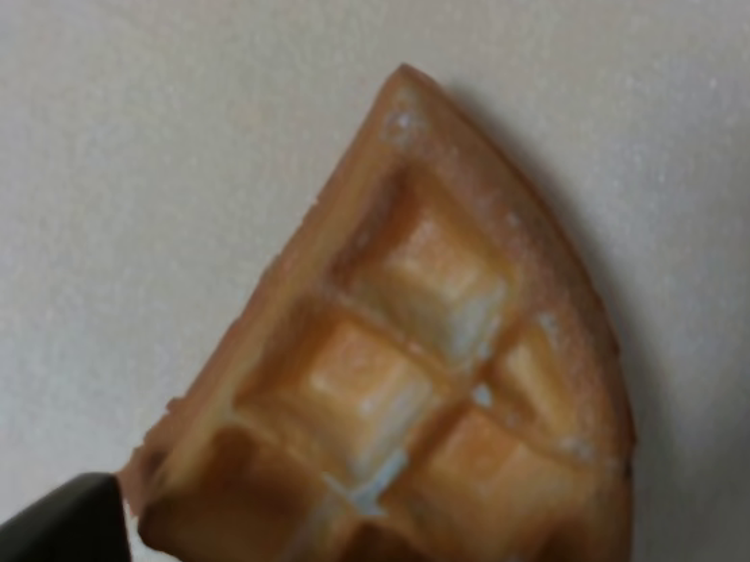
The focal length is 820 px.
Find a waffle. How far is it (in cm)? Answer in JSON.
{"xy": [392, 462], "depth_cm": 11.8}
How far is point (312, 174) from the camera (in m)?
0.144
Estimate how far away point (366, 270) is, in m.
0.111
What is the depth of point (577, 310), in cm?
11.1
